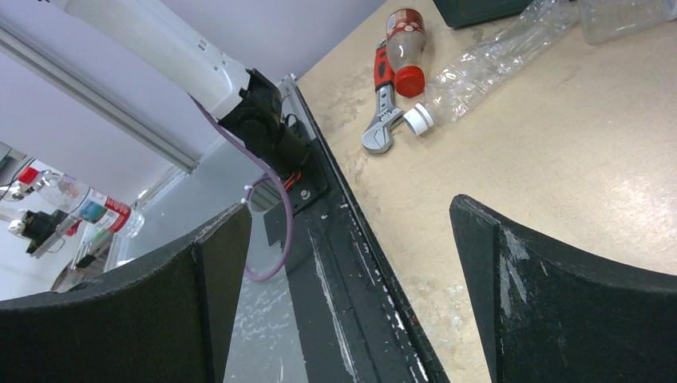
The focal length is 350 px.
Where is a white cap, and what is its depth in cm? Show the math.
Pixel: (419, 121)
Edge pixels: (410, 110), (427, 129)
Apparent size = √((427 − 410)² + (129 − 110)²) = 25 px
True size ≈ 3.1 cm
Depth = focal length × true size / apparent size = 350 × 3.1 / 25 = 43.4 cm
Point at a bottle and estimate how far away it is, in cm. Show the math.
Pixel: (64, 191)
Edge pixels: (72, 216), (87, 186)
Apparent size = √((87 − 72)² + (216 − 186)²) = 34 px
True size ≈ 6.9 cm
Depth = focal length × true size / apparent size = 350 × 6.9 / 34 = 71.0 cm
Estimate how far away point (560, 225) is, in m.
0.296
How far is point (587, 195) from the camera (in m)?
0.298
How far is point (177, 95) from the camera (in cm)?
70.7
